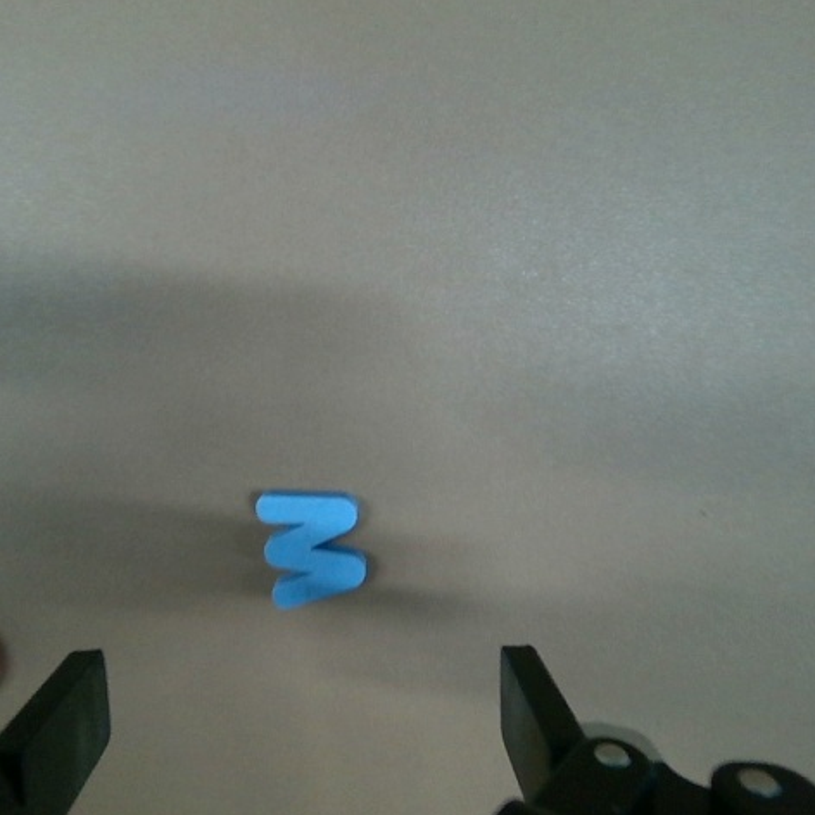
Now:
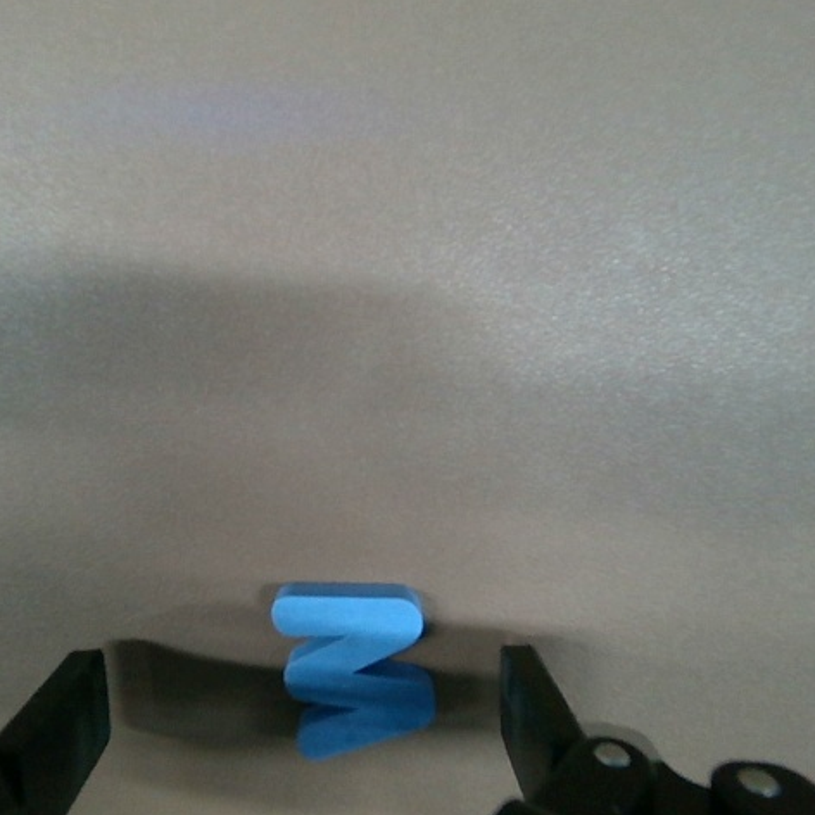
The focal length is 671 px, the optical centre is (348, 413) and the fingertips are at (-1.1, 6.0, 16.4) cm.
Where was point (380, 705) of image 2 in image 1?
[329, 571]
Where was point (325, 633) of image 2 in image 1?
[292, 521]
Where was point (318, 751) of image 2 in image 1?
[285, 602]
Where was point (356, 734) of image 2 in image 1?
[311, 591]
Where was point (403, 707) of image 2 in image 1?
[344, 572]
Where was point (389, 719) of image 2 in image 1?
[334, 581]
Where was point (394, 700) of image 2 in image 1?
[338, 567]
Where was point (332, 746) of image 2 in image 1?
[294, 599]
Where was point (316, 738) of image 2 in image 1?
[284, 593]
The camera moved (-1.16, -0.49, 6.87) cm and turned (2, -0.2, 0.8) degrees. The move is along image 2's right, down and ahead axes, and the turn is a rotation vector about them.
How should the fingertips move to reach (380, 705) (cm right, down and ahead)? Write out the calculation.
Match in image 1: (329, 571)
Lens distortion: small
With the camera's turn undone = (329, 571) rotated by (-2, 0.2, -0.8) degrees = (334, 596)
Disparity in y = 596 - 705 = -109 px
Pixels from centre = 596 - 413 = 183 px
Depth = (focal length * move down - pixels from centre * move ahead) / disparity = (671 * (-0.49) - 183 * 6.87) / (-109) = (-328.79 - 1257.21) / (-109) = -1586 / (-109) = 14.6 cm
Right of the camera = (x - centre x) * depth / focal length = (380 - 348) * 14.6 / 671 = 0.7 cm
Down from the camera = (y - centre y) * depth / focal length = (705 - 413) * 14.6 / 671 = 6.4 cm
From the fingertips = (right, down, depth) - fingertips = (0.7, 6.4, 14.6) - (-1.1, 6.0, 16.4) = (1.8, 0.4, -1.8) cm
Between the fingers? yes
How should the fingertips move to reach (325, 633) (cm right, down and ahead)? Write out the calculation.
Match in image 1: (292, 521)
Lens distortion: small
With the camera's turn undone = (292, 521) rotated by (-2, 0.2, -0.8) degrees = (296, 546)
Disparity in y = 546 - 633 = -87 px
Pixels from centre = 546 - 413 = 133 px
Depth = (focal length * move down - pixels from centre * move ahead) / disparity = (671 * (-0.49) - 133 * 6.87) / (-87) = (-328.79 - 913.71) / (-87) = -1242.5 / (-87) = 14.3 cm
Right of the camera = (x - centre x) * depth / focal length = (325 - 348) * 14.3 / 671 = -0.5 cm
Down from the camera = (y - centre y) * depth / focal length = (633 - 413) * 14.3 / 671 = 4.7 cm
From the fingertips = (right, down, depth) - fingertips = (-0.5, 4.7, 14.3) - (-1.1, 6.0, 16.4) = (0.6, -1.3, -2.1) cm
Between the fingers? maybe
